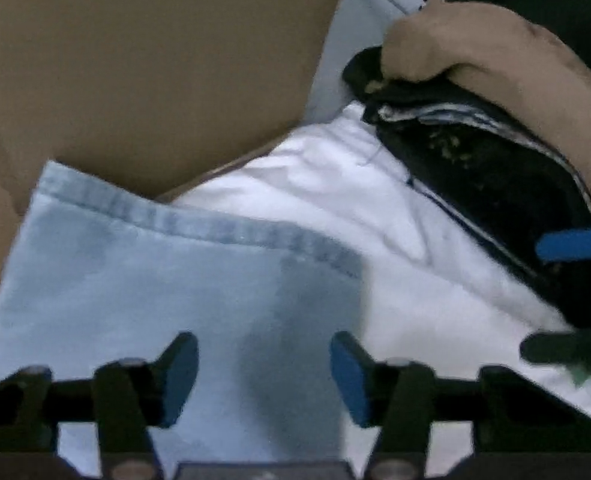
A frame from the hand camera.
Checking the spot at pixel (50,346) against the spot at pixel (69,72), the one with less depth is the spot at pixel (69,72).
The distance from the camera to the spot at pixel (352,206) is 287 millimetres.
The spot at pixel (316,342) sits 222 millimetres from the camera.
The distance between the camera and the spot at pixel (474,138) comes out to 255 millimetres.
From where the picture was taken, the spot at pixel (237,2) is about 198 millimetres away.
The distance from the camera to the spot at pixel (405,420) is 74 millimetres.
